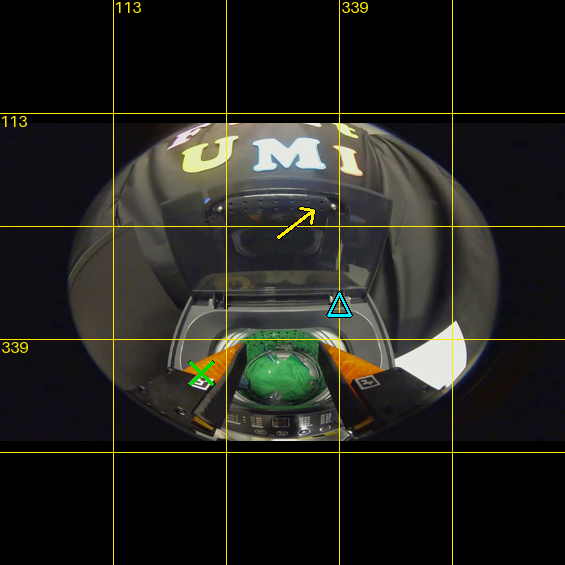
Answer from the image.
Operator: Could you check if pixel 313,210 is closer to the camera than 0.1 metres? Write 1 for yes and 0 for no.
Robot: 0
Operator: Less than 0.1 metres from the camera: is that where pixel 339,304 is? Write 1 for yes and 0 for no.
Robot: 0
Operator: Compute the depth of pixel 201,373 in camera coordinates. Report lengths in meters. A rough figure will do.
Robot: Roughly 0.07 metres.
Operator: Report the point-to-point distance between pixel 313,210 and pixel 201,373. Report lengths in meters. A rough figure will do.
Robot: Roughly 0.24 metres.
